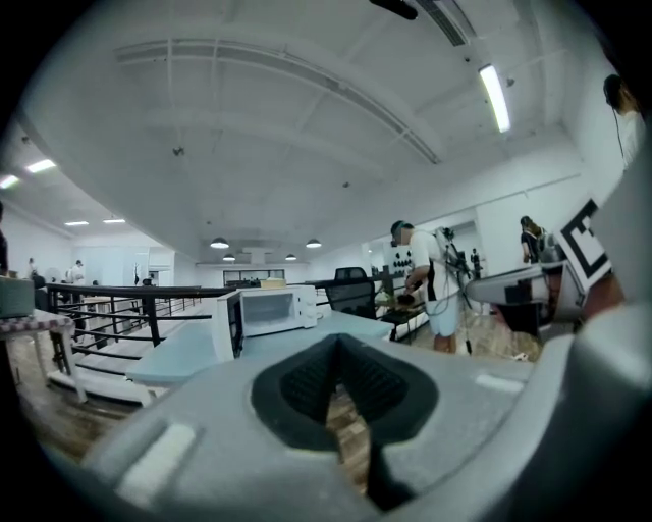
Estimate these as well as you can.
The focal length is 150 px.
**Is the surface at column 215, row 193 less than 5 metres from the camera?**
Yes

**What's the distance from my viewpoint to the surface at column 365, row 189?**
4.13 metres.

**How far does the surface at column 370, row 148 lie from the point of view of this shot?**
Roughly 2.66 metres from the viewpoint.

